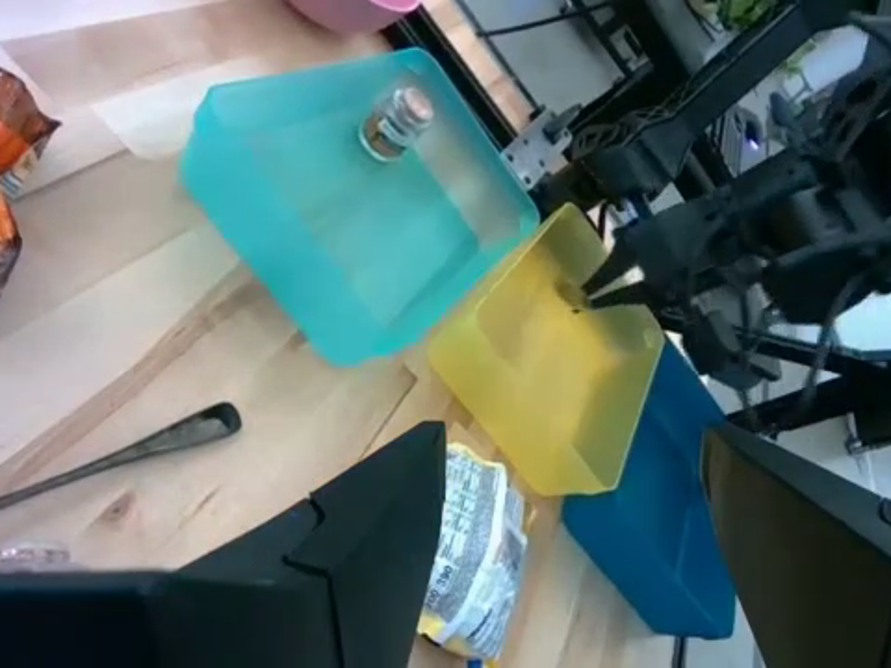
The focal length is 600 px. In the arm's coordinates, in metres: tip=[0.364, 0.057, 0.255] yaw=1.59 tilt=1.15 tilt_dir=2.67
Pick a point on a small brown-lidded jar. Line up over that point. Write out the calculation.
Small brown-lidded jar: pixel (398, 121)
Spot straight below the gripper: (110, 618)
Offset right in the image: about 0.069 m
Offset up in the image: about 0.374 m
Image right, in the arm's axes = (cos(yaw), sin(yaw)) = (cos(1.59), sin(1.59)) = (-0.019, 1.000)
Image up, in the arm's axes = (-sin(yaw), cos(yaw)) = (-1.000, -0.019)
Move = offset right * image right + offset up * image up = 0.069 * (-0.019, 1.000) + 0.374 * (-1.000, -0.019) = (-0.375, 0.062) m
Goal = tip + move = (0.364, 0.057) + (-0.375, 0.062) = (-0.011, 0.119) m
Length of the move = sqrt((-0.375)^2 + 0.062^2) = 0.380 m
Already lined up (within 0.02 m)? 0.380 >= 0.02, so no
